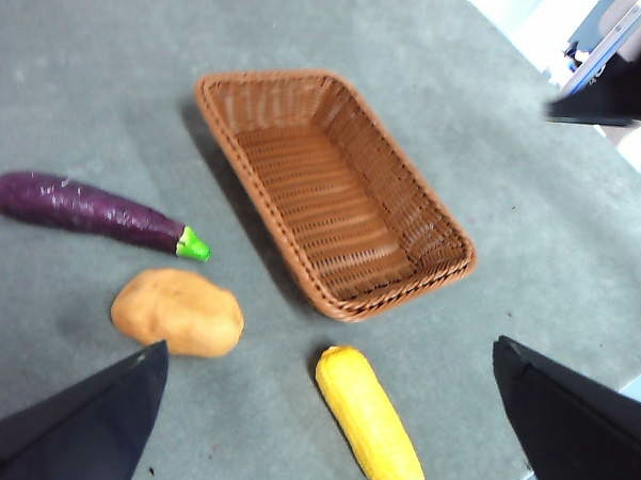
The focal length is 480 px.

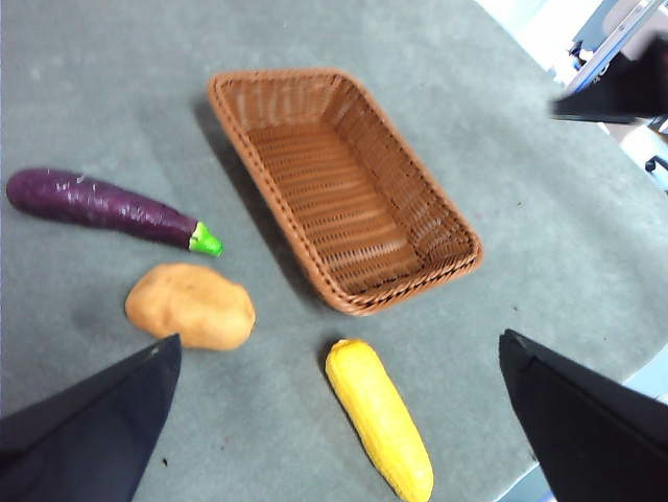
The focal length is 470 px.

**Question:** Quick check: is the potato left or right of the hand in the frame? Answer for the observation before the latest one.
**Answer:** left

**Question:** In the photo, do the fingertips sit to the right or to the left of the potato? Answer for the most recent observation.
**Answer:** right

